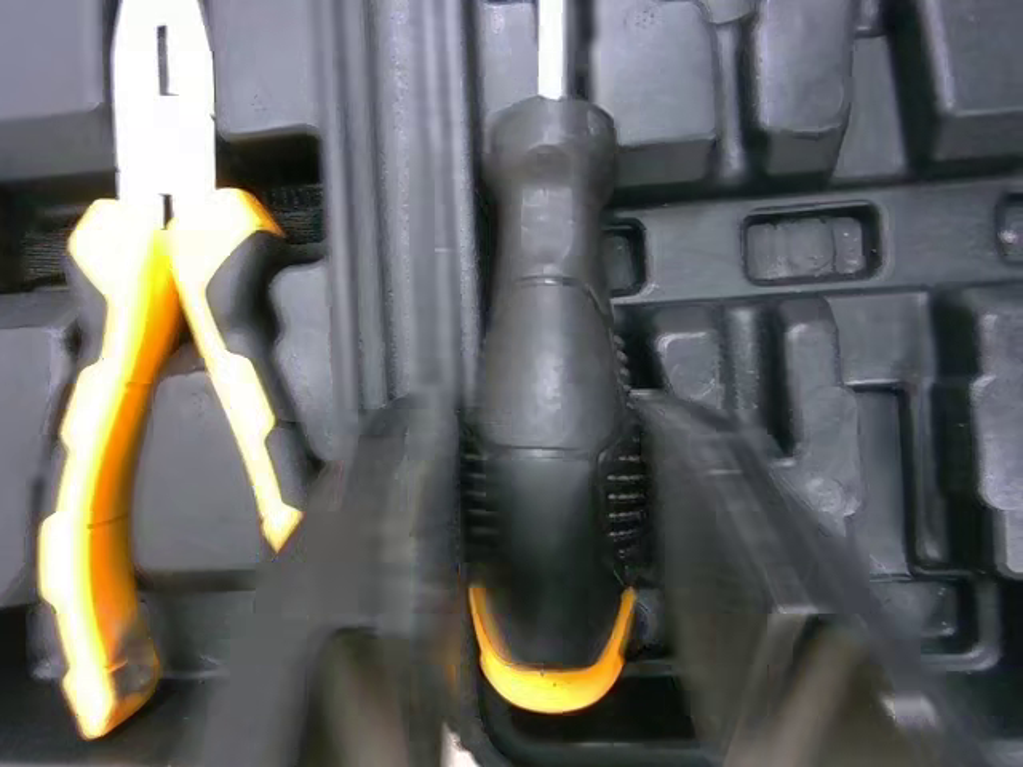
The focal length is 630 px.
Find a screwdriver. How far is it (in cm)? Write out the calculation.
Pixel: (552, 603)
Opposite edges: (483, 357), (619, 355)
Size in pixels = √((619 − 483)² + (357 − 355)²) = 136 px
True size ≈ 1.9 cm
Distance from the camera = focal length × true size / size in pixels = 630 × 1.9 / 136 = 8.8 cm
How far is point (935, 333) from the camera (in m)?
0.11
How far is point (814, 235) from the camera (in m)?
0.11
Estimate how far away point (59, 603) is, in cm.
11.3
